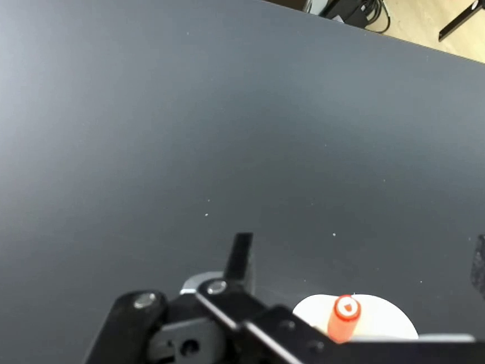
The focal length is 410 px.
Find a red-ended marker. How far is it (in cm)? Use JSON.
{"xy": [345, 319], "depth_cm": 25.0}
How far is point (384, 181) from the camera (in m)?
0.404
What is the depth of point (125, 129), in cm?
36.1
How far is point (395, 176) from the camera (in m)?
0.407
